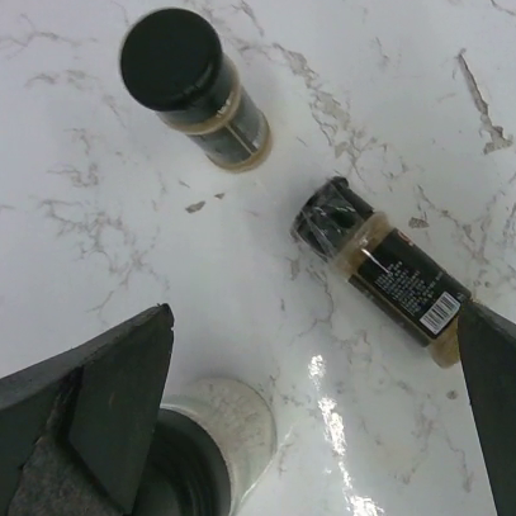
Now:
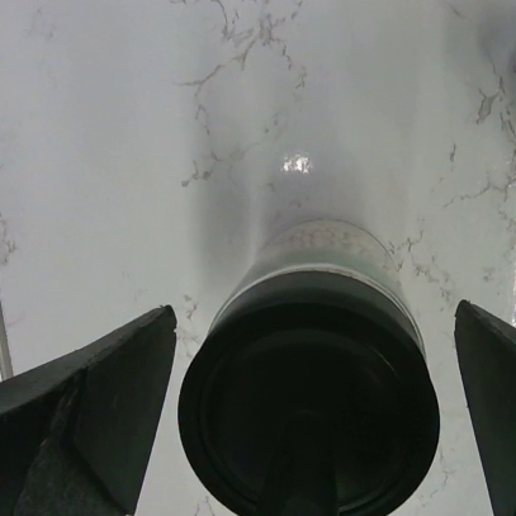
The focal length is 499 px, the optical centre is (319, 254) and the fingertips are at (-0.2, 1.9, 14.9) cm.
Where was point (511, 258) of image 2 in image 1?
[352, 369]
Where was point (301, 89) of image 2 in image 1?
[167, 291]
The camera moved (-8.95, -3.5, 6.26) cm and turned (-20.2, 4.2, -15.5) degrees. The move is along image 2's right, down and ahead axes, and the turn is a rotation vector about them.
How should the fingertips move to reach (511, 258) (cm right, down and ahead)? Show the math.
Same point in image 1: (352, 369)
Lens distortion: small
With the camera's turn undone = (352, 369) rotated by (20.2, -4.2, 15.5) degrees = (307, 192)
Parallax in x = 307 − 511 = -204 px
Pixels from centre = 307 − 319 = -12 px
Depth = (focal length × move right − pixels from centre × move ahead) / parallax = (499 × (-8.95) − (-12) × 6.26) / (-204) = (-4466.05 − (-75.12)) / (-204) = -4390.93 / (-204) = 21.5 cm
Right of the camera = (x − centre x) × depth / focal length = (511 − 319) × 21.5 / 499 = 8.3 cm
Down from the camera = (y − centre y) × depth / focal length = (258 − 254) × 21.5 / 499 = 0.2 cm
From the fingertips = (right, down, depth) − fingertips = (8.3, 0.2, 21.5) − (-0.2, 1.9, 14.9) = (8.5, -1.7, 6.6) cm
Is that point where the fingertips would close? no
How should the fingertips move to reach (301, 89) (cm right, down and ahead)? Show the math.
Same point in image 1: (167, 291)
Lens distortion: small
With the camera's turn undone = (167, 291) rotated by (20.2, -4.2, 15.5) degrees = (137, 60)
Parallax in x = 137 − 301 = -164 px
Pixels from centre = 137 − 319 = -182 px
Depth = (focal length × move right − pixels from centre × move ahead) / parallax = (499 × (-8.95) − (-182) × 6.26) / (-164) = (-4466.05 − (-1139.32)) / (-164) = -3326.73 / (-164) = 20.3 cm
Right of the camera = (x − centre x) × depth / focal length = (301 − 319) × 20.3 / 499 = -0.7 cm
Down from the camera = (y − centre y) × depth / focal length = (89 − 254) × 20.3 / 499 = -6.7 cm
From the fingertips = (right, down, depth) − fingertips = (-0.7, -6.7, 20.3) − (-0.2, 1.9, 14.9) = (-0.5, -8.6, 5.4) cm
Is that point where the fingertips would close? no
